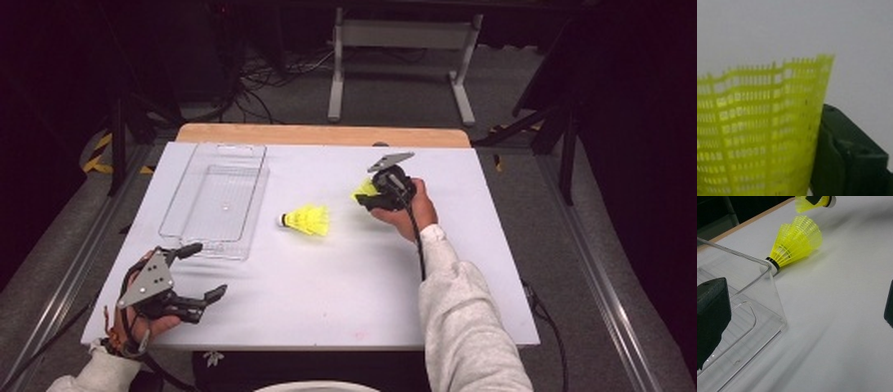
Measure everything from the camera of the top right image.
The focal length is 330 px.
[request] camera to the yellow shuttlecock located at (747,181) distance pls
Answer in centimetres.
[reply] I'd say 7.3 centimetres.
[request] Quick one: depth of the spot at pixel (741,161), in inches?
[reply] Somewhere near 2.9 inches.
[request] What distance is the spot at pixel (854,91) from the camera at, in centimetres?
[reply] It's roughly 20.7 centimetres from the lens.
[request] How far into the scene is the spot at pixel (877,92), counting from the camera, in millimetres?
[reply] About 211 millimetres.
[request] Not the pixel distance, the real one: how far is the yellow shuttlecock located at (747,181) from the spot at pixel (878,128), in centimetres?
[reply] Around 13.7 centimetres, point to point.
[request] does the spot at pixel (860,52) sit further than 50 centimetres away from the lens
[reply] No
